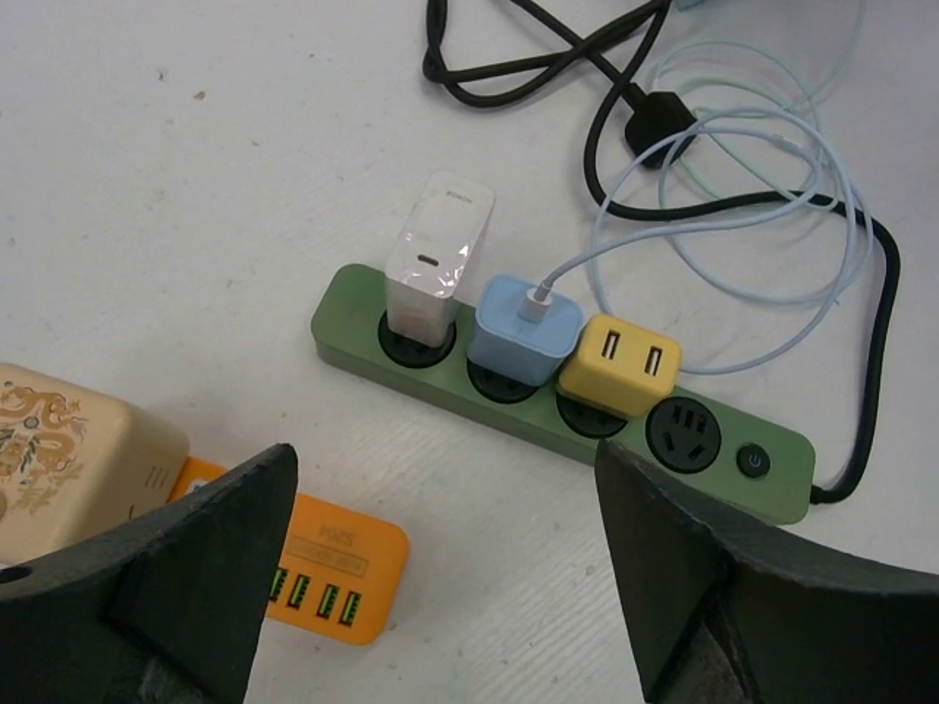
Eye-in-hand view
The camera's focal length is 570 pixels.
> Someone meant to say 'the left one' of the yellow adapter and the orange USB charger near (330, 572), as the camera sees them, but said 'the right one' by mistake. Which did they intend, the orange USB charger near (330, 572) or the yellow adapter?
the orange USB charger
> Which side edge of the image does the blue plug manage to be nearer to than the beige block near (74, 462), left or right?
right
> Looking from the camera, where would a wedge on the white charger near (437, 257) stop it from drifting sideways into the yellow adapter, left or right?
right
> If a robot told to pick up whichever of the beige block near (74, 462) or the white charger near (437, 257) is on the right grabbed the wrong one, which did it grab?
the beige block
> Cropping steadily from the right border, which object starts losing pixels first: the green power strip or the blue plug?
the blue plug
